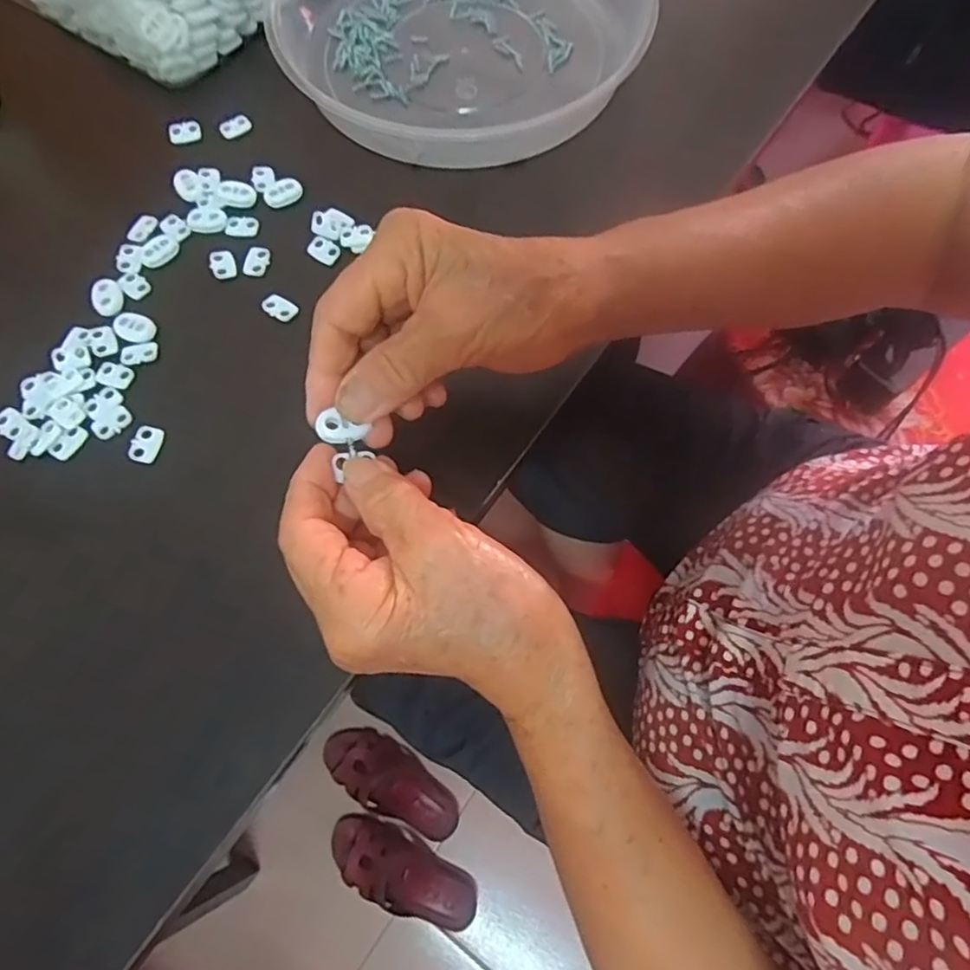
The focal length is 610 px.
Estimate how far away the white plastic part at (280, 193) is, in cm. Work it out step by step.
Edge pixels: (262, 193), (302, 193)
Physical span: about 2.4 cm
Span in the image = 302 - 262 = 40 px
Depth = focal length * physical span / span in the image = 610 * 2.4 / 40 = 36.6 cm
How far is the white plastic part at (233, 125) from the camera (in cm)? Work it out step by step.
Edge pixels: (221, 135), (250, 120)
Physical span: about 2.1 cm
Span in the image = sqrt((250 - 221)^2 + (135 - 120)^2) = 33 px
Depth = focal length * physical span / span in the image = 610 * 2.1 / 33 = 38.8 cm
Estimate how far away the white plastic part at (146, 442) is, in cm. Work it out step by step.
Edge pixels: (151, 426), (141, 464)
Physical span: about 1.9 cm
Span in the image = sqrt((151 - 141)^2 + (464 - 426)^2) = 39 px
Depth = focal length * physical span / span in the image = 610 * 1.9 / 39 = 29.7 cm
